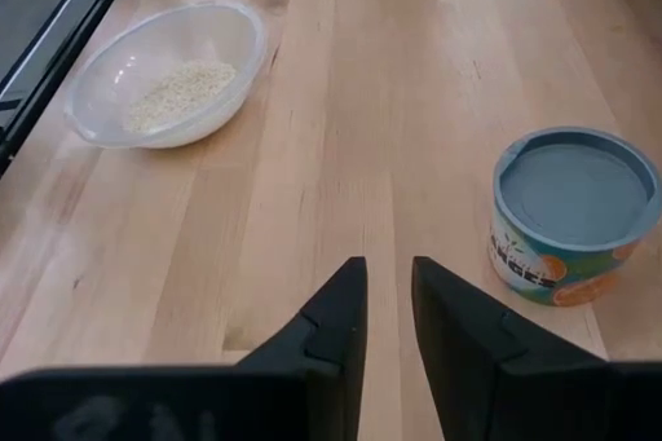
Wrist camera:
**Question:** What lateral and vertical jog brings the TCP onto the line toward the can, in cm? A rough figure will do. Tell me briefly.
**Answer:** About 9cm to the right and 0cm up.

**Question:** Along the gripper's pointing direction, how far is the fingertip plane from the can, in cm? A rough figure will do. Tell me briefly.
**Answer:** About 8cm along the axis.

